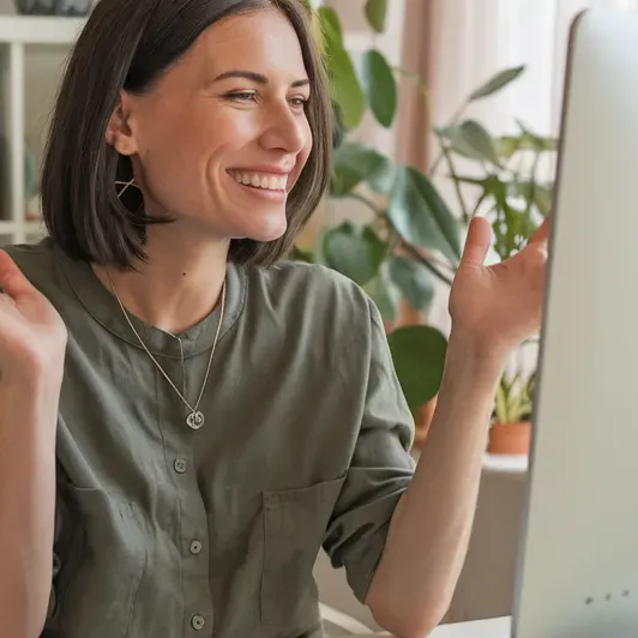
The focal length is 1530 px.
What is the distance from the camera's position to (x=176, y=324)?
58.8 inches

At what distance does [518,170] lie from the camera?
286 centimetres

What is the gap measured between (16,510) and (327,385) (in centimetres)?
40

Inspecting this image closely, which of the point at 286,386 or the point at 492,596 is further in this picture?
the point at 492,596

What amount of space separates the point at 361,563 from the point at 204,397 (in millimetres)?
218

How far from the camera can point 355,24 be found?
3.40 metres

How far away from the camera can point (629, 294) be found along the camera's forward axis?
34.5 inches

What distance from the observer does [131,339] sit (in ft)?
4.75

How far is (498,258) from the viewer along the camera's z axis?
2779 mm

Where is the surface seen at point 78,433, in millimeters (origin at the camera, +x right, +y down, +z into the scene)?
(-220, 105, 1393)

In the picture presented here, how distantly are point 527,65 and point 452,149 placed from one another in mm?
346

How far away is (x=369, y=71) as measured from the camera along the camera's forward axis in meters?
2.81

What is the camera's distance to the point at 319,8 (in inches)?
107

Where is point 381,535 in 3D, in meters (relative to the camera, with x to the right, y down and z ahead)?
(0.06, 0.21, 1.46)

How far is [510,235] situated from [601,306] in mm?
1835

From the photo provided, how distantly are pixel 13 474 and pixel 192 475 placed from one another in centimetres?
26

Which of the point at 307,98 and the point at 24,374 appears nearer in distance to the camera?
the point at 24,374

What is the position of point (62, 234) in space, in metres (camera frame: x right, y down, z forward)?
(-0.25, -0.08, 1.49)

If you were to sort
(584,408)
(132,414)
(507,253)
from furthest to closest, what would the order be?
(507,253) → (132,414) → (584,408)

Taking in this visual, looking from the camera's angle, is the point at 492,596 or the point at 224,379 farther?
the point at 492,596

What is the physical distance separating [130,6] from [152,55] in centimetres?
5

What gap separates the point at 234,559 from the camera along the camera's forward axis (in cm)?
143

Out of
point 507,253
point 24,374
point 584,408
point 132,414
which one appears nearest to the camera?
point 584,408
